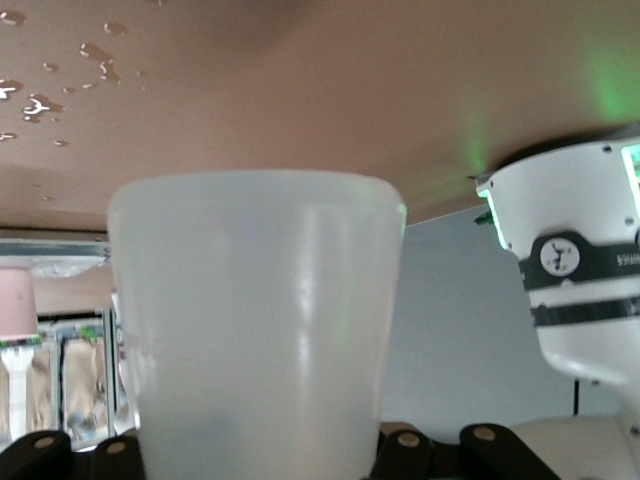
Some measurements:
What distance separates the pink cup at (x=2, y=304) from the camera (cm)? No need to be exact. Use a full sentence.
The estimated depth of the pink cup at (x=2, y=304) from the camera is 53 centimeters.
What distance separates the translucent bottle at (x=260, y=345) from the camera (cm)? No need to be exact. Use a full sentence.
The estimated depth of the translucent bottle at (x=260, y=345) from the camera is 10 centimeters.
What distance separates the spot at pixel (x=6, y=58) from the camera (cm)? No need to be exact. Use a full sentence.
The estimated depth of the spot at pixel (x=6, y=58) from the camera is 23 centimeters.
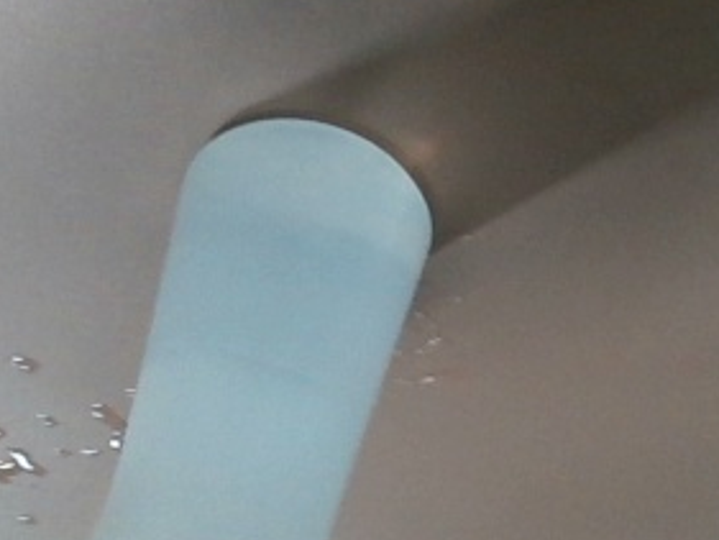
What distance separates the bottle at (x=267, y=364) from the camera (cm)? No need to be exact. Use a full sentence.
The estimated depth of the bottle at (x=267, y=364) from the camera is 23 centimeters.
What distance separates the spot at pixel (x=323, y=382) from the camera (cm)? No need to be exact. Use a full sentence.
The estimated depth of the spot at pixel (x=323, y=382) from the camera is 23 centimeters.
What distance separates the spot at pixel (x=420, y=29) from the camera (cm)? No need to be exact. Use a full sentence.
The estimated depth of the spot at pixel (x=420, y=29) from the camera is 23 centimeters.
